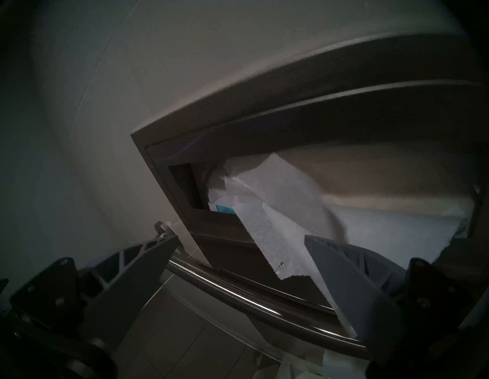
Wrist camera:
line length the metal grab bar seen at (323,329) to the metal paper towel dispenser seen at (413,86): 21.8cm.
